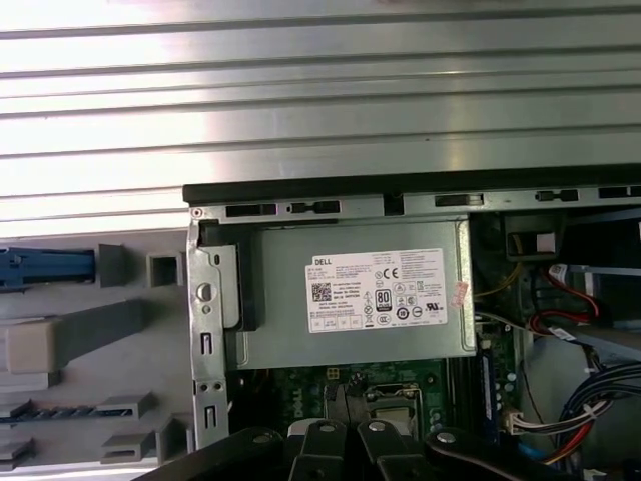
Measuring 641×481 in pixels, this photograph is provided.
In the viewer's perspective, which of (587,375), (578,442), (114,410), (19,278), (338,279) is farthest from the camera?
(587,375)

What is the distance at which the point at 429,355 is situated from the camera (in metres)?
0.219

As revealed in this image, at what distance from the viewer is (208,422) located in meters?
0.202

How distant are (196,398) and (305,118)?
0.895 feet

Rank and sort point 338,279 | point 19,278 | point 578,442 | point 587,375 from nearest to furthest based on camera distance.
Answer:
1. point 338,279
2. point 19,278
3. point 578,442
4. point 587,375

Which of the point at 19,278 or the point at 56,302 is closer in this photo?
the point at 19,278

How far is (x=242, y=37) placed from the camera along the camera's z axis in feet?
1.251

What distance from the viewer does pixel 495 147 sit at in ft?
1.260

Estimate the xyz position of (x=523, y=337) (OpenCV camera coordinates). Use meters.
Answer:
(0.190, 0.086, 0.368)

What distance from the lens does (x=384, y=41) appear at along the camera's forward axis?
1.261 feet

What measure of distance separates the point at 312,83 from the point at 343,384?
0.283 meters

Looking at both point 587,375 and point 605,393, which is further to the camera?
point 587,375

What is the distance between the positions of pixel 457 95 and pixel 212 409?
34.9 cm

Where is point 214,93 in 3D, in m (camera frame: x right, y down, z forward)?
(-0.102, -0.146, 0.380)

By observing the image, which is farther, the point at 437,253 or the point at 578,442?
the point at 578,442

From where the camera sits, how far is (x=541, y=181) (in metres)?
0.213

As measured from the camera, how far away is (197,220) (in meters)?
0.210

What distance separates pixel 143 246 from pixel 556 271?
35.6 centimetres

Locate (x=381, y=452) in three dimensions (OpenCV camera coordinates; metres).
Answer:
(0.016, 0.054, 0.102)

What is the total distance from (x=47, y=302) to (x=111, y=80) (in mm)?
217

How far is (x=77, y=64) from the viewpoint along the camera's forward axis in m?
0.377

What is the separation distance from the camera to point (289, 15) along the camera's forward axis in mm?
383

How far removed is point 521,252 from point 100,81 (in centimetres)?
39.5
